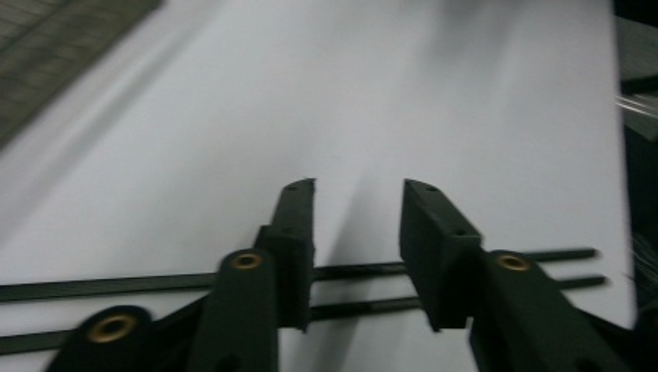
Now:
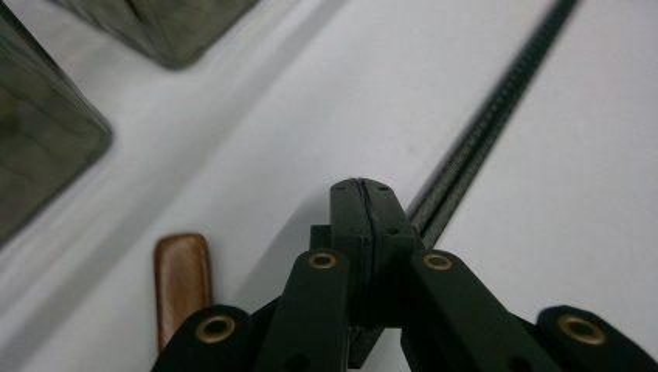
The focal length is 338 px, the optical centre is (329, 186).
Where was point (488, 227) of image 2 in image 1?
hidden
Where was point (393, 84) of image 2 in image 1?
[181, 174]
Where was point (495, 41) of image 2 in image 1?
[287, 114]
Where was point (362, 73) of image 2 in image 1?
[151, 167]
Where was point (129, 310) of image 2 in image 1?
out of view
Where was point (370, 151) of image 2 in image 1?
[149, 247]
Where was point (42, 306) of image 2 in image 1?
out of view
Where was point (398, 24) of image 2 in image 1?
[194, 112]
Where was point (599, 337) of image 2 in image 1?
on the gripper
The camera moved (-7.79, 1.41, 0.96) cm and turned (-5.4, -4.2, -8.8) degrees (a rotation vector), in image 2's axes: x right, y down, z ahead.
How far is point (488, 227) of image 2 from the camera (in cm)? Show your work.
In image 1: hidden, so can't triangulate
Depth ≈ 11.9 cm
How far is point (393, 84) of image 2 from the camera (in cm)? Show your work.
In image 1: (181, 174)
Lens distortion: small
Without the rotation = (181, 174) rotated by (5.4, 4.2, 8.8) degrees = (214, 122)
Parallax in x = 214 - 393 = -179 px
Pixels from centre = 214 - 329 = -115 px
Depth = (focal length * move right - pixels from centre * move ahead) / parallax = (338 * (-7.79) - (-115) * 0.96) / (-179) = (-2633.02 - (-110.4)) / (-179) = -2522.62 / (-179) = 14.1 cm
